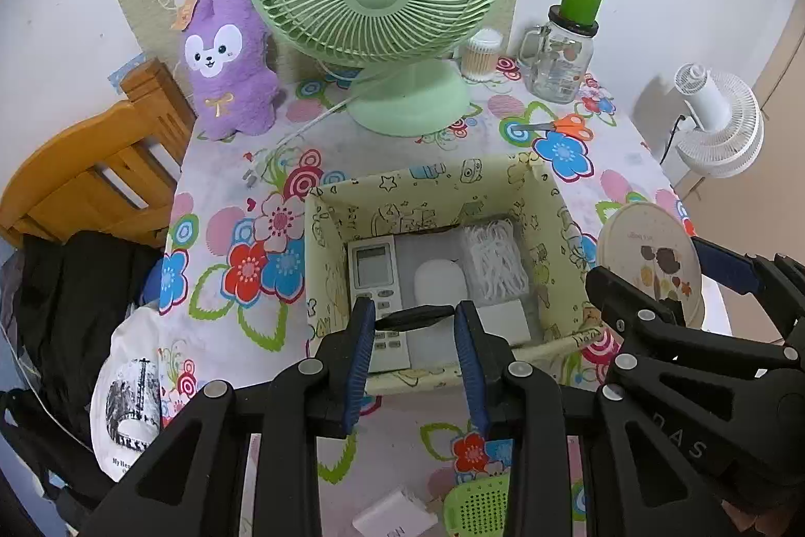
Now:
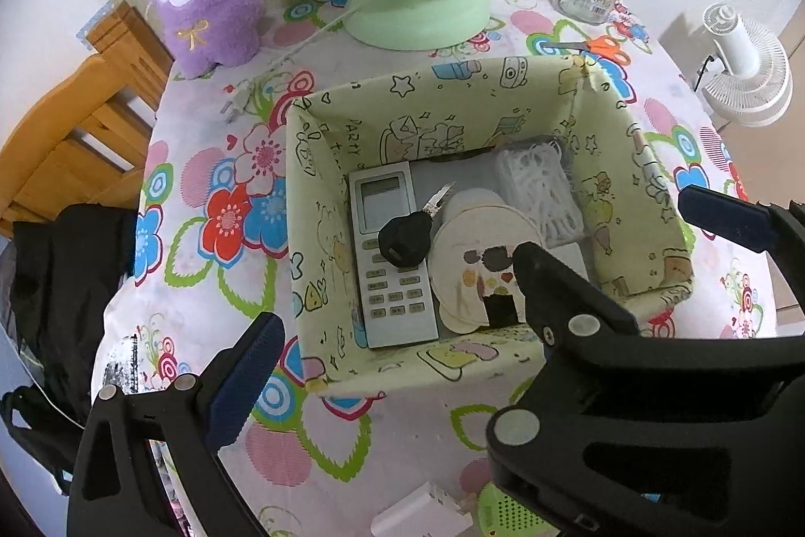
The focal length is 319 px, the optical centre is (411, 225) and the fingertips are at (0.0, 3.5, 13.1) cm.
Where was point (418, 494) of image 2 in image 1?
[392, 494]
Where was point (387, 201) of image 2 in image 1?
[376, 265]
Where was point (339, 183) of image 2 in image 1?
[340, 249]
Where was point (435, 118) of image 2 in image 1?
[413, 205]
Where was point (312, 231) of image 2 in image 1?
[322, 284]
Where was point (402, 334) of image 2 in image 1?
[383, 363]
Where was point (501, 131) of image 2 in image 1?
[465, 212]
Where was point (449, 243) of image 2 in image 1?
[421, 297]
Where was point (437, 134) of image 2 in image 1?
[414, 216]
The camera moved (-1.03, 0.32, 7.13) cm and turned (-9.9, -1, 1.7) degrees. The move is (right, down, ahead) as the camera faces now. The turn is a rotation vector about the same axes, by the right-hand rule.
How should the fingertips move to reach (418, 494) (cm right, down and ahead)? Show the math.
Same point in image 1: (392, 494)
Lens distortion: too large to triangulate
Depth ≈ 15.9 cm
Right of the camera ≈ 0.4 cm
Down from the camera ≈ 18.3 cm
From the fingertips = (right, down, depth) - fingertips = (0.4, 18.3, 15.9) - (0.0, 3.5, 13.1) = (0.4, 14.8, 2.8) cm
Between the fingers? no
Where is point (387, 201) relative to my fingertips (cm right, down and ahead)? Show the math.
Same point in image 1: (376, 265)
Lens distortion: small
Without the rotation = (376, 265) rotated by (9.9, 1, -1.7) degrees = (382, 211)
Disparity in y = 211 - 201 = 10 px
Pixels from centre = 211 - 225 = -14 px
Depth = (focal length × move down - pixels from centre × move ahead) / disparity = (319 × 0.32 - (-14) × 7.13) / 10 = (102.08 - (-99.82)) / 10 = 201.9 / 10 = 20.2 cm
Right of the camera = (x - centre x) × depth / focal length = (387 - 411) × 20.2 / 319 = -1.5 cm
Down from the camera = (y - centre y) × depth / focal length = (201 - 225) × 20.2 / 319 = -1.5 cm
From the fingertips = (right, down, depth) - fingertips = (-1.5, -1.5, 20.2) - (0.0, 3.5, 13.1) = (-1.5, -5.0, 7.1) cm
Between the fingers? no
